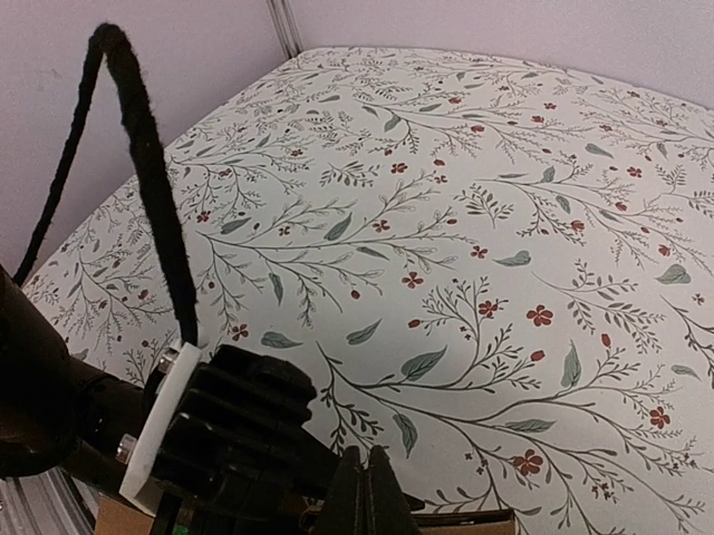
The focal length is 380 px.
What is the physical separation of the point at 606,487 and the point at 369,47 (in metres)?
0.716

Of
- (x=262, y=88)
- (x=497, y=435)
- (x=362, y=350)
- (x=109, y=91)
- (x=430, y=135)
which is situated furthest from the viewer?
(x=262, y=88)

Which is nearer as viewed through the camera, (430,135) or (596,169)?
(596,169)

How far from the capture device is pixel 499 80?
0.448 m

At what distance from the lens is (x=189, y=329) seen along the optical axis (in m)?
0.087

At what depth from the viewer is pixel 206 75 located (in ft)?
1.949

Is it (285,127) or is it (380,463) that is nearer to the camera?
(380,463)

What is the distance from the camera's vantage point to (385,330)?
250 mm

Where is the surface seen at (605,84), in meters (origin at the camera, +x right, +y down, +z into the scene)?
(0.338, -0.248, 0.406)

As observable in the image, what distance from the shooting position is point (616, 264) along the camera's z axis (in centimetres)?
23.8

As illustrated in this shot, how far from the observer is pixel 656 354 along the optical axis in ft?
0.619

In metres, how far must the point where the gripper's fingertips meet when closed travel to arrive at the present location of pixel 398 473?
0.114

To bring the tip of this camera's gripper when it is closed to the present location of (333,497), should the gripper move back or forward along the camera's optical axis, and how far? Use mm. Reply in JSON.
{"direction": "back", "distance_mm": 25}

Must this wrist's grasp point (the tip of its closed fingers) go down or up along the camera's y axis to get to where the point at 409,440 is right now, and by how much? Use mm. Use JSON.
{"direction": "down", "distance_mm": 47}

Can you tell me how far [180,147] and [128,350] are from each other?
1.155 ft

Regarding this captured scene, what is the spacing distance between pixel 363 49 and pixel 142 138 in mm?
668

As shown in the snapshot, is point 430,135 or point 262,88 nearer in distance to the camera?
point 430,135

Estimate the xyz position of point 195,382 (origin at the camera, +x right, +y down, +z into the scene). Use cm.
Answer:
(-3.2, 2.3, 6.7)

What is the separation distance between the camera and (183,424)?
0.063 metres

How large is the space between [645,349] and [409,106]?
37.0cm

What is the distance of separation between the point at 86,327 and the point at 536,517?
1.334 ft

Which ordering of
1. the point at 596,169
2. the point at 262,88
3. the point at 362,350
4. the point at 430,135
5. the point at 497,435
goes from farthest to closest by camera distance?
the point at 262,88 → the point at 430,135 → the point at 596,169 → the point at 362,350 → the point at 497,435

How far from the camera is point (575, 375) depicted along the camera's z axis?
198mm

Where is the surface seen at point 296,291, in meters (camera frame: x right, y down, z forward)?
(-0.047, 0.020, 0.287)

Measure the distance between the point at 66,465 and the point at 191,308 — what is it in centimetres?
12.3

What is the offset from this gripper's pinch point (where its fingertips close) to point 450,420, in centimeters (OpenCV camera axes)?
(5.1, 3.6, 10.8)

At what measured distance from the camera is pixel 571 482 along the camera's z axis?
160mm
